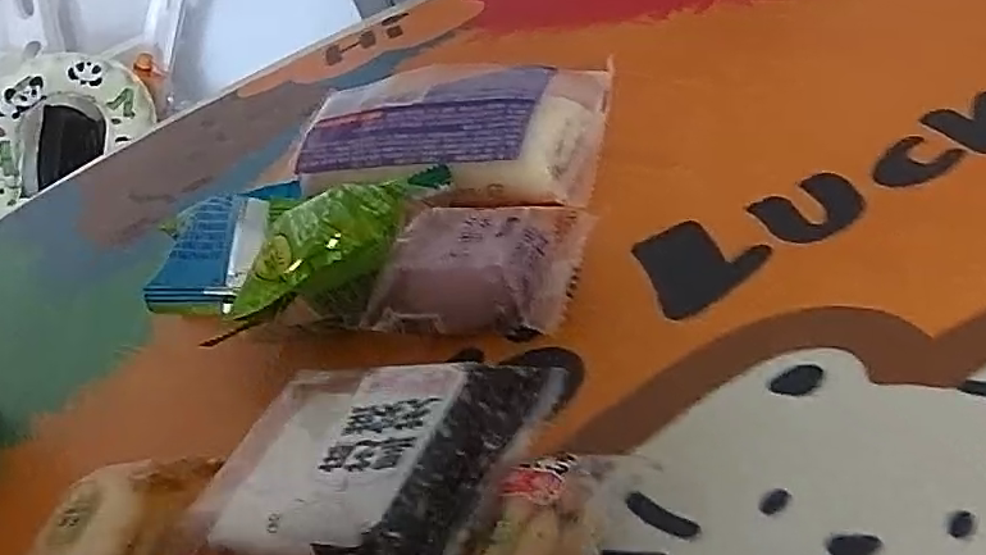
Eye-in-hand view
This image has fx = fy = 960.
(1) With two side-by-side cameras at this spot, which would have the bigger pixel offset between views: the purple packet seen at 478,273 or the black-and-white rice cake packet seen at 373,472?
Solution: the black-and-white rice cake packet
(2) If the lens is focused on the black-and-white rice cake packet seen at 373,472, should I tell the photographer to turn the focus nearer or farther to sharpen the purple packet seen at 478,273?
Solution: farther
